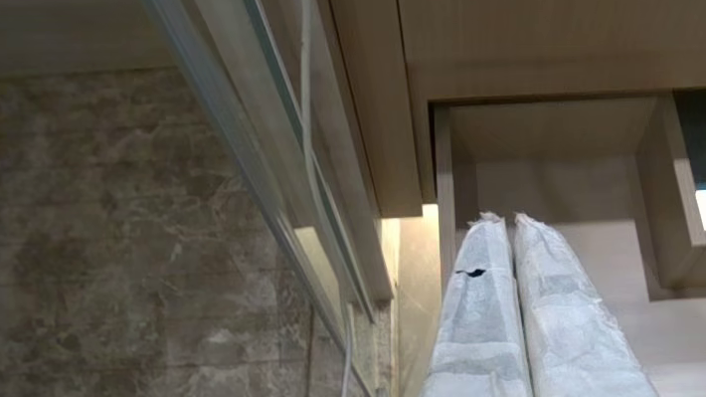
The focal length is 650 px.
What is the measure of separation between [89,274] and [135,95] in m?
0.321

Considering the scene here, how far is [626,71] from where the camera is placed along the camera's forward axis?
0.613 metres

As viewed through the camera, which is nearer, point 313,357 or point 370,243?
point 370,243

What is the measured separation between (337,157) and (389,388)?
14.03 inches

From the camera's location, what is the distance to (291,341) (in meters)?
0.901

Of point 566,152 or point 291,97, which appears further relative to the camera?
point 566,152

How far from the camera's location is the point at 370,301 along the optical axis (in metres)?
0.886

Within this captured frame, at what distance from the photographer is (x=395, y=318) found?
35.69 inches

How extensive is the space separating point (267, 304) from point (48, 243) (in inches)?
13.70

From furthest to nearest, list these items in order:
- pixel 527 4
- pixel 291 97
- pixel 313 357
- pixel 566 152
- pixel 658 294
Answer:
pixel 313 357 > pixel 566 152 > pixel 658 294 > pixel 527 4 > pixel 291 97

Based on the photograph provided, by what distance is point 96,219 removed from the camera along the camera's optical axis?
103.3 cm

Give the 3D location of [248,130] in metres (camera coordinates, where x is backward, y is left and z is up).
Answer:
(-0.396, 0.060, 0.038)

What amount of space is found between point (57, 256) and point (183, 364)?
269 millimetres

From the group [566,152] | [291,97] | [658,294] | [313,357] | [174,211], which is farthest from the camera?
[174,211]

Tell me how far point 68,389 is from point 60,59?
1.834 feet

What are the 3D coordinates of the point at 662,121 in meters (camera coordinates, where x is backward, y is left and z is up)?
(-0.658, -0.331, 0.084)

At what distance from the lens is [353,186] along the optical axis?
68.4cm

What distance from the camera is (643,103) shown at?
678mm

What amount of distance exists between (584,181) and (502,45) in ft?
0.842

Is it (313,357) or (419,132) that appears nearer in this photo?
(419,132)

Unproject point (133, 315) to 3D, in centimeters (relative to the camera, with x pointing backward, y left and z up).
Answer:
(-94.3, 30.7, -16.9)

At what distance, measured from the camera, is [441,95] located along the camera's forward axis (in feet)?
2.168

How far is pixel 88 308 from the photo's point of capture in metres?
0.956
